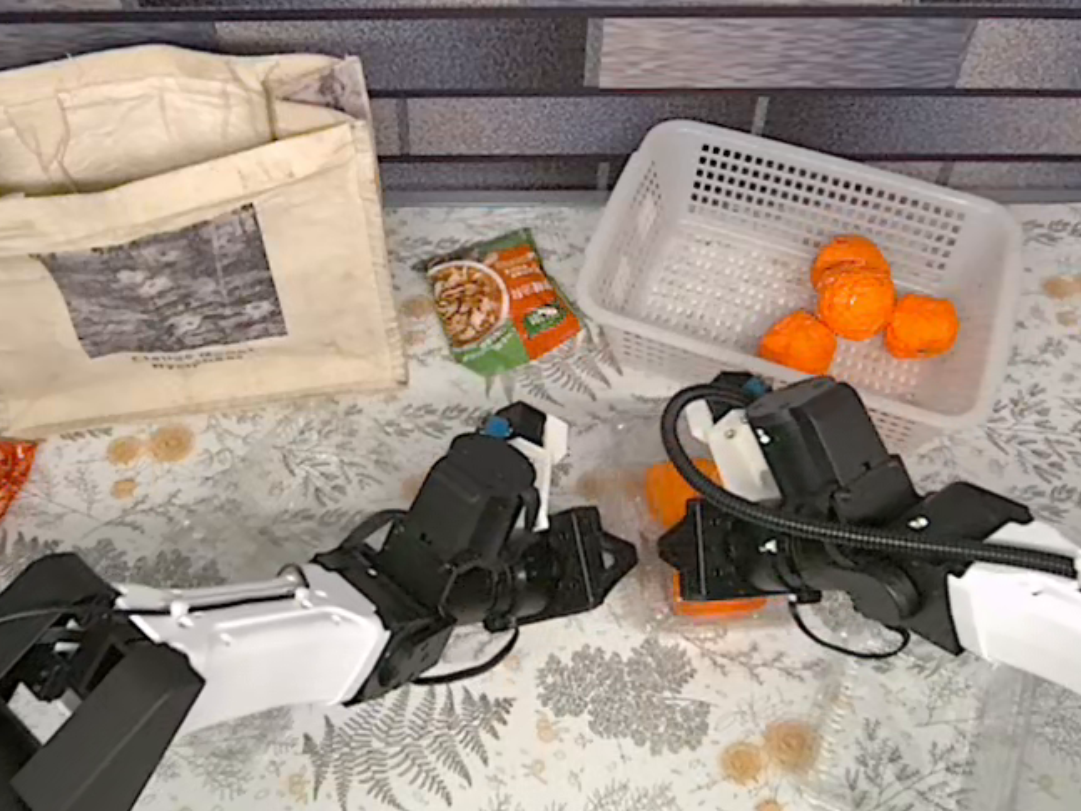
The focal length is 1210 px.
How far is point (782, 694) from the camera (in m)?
0.912
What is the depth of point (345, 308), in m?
1.017
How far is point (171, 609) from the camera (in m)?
0.539
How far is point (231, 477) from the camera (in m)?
1.033
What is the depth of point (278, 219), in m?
0.928
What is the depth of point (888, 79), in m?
1.171
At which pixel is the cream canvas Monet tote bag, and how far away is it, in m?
(107, 234), 0.871 m
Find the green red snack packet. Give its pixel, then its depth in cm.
(498, 303), 112.5 cm
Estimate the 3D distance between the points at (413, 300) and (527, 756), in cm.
44.7
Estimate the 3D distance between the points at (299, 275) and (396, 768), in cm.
38.3
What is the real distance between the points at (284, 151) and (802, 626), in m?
0.483
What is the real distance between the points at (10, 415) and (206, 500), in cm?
20.1
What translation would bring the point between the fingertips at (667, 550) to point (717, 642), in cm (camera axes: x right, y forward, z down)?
4.8, 6.4, 8.4
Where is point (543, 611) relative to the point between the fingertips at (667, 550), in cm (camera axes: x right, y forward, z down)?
-9.2, -6.7, 2.7
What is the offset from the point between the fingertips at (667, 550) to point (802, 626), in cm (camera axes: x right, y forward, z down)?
6.9, -11.4, 2.5
